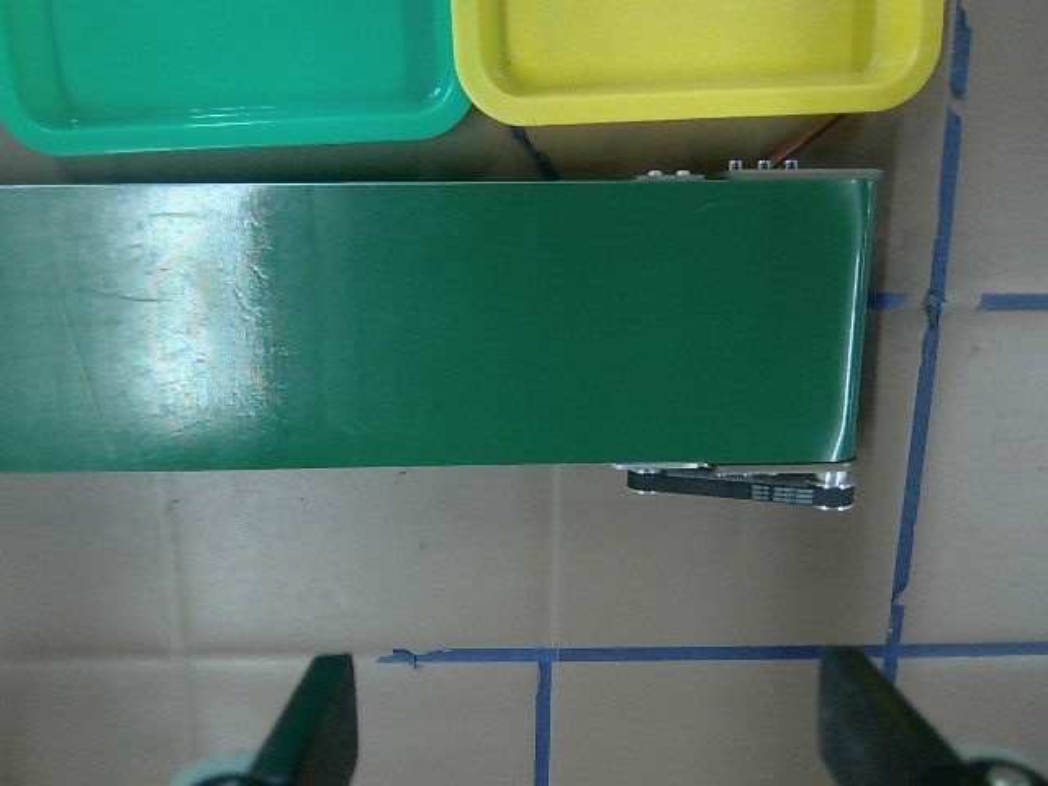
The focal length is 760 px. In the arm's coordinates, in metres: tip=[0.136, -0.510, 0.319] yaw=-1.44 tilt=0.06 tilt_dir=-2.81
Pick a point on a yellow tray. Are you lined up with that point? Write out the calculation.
Yellow tray: pixel (541, 61)
Spot straight below the gripper: (545, 432)
Error right in the image: about 0.001 m
Error up in the image: about 0.203 m
Image right, in the arm's axes = (cos(yaw), sin(yaw)) = (cos(-1.44), sin(-1.44)) = (0.130, -0.991)
Image up, in the arm's axes = (-sin(yaw), cos(yaw)) = (0.991, 0.130)
Move = error right * image right + error up * image up = 0.001 * (0.130, -0.991) + 0.203 * (0.991, 0.130) = (0.201, 0.025) m
Target = tip + move = (0.136, -0.510) + (0.201, 0.025) = (0.337, -0.485) m
Distance to move = sqrt(0.201^2 + 0.025^2) = 0.203 m
Lined up (within 0.02 m)? 0.203 >= 0.02, so no
